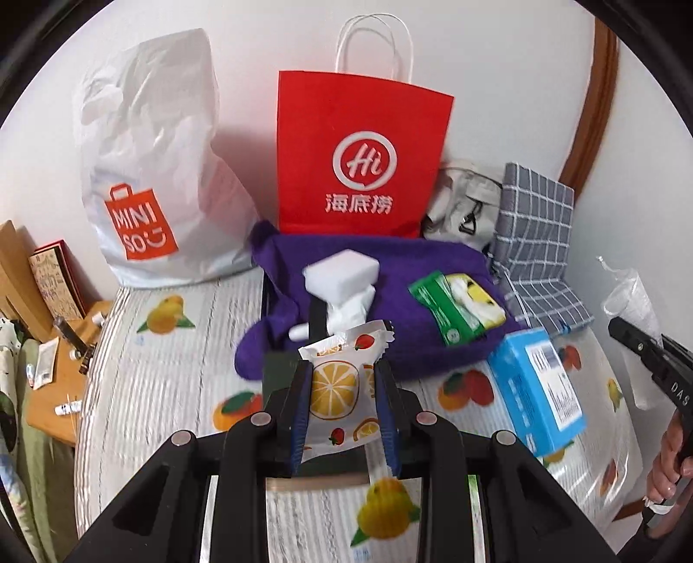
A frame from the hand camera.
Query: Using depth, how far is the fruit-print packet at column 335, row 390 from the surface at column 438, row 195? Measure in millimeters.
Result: 408 mm
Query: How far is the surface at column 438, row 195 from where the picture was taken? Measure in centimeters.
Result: 40.9 cm
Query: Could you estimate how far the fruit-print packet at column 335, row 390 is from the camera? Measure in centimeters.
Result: 11.0 cm
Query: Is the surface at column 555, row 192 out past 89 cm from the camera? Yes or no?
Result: no
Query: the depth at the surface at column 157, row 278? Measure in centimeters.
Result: 30.7 cm
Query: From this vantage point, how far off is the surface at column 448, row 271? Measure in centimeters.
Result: 41.0 cm
